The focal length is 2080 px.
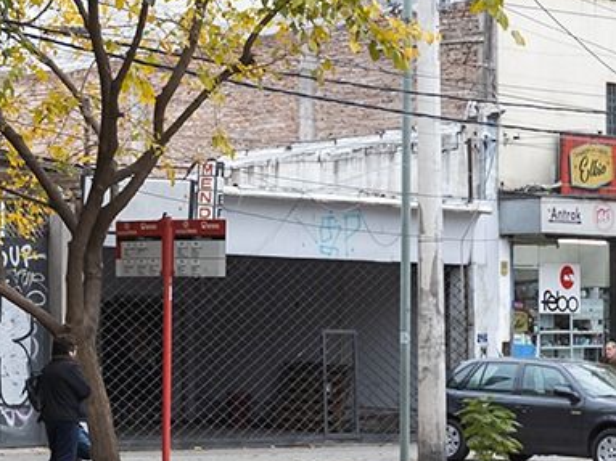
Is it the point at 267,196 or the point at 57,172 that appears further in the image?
the point at 267,196

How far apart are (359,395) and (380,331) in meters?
1.41

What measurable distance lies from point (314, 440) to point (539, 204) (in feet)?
19.5

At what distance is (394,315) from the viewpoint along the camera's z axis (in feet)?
122

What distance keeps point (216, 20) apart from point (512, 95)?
48.0 ft

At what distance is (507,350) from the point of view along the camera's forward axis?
3522 centimetres

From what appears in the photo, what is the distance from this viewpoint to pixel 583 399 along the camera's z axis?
28.6 meters

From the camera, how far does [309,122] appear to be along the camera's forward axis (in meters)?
38.2

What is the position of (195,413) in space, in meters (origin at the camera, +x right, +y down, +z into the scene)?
(-1.85, 3.01, 34.15)

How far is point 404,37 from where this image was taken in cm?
2098

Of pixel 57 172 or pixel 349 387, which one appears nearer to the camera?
pixel 57 172

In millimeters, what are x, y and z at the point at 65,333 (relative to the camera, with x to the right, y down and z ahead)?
(-2478, 1052, 21144)

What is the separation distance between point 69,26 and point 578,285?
15.8 meters

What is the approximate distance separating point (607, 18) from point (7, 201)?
1640 centimetres

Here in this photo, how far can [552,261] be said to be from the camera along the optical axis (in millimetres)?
37218

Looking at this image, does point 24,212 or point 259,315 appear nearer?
point 24,212

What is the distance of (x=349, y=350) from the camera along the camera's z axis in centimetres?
3621

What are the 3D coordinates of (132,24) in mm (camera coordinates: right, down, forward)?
(-2845, -3345, 33729)

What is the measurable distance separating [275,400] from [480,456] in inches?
309

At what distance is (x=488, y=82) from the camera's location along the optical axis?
3659 centimetres

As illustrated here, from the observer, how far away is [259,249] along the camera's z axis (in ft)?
108
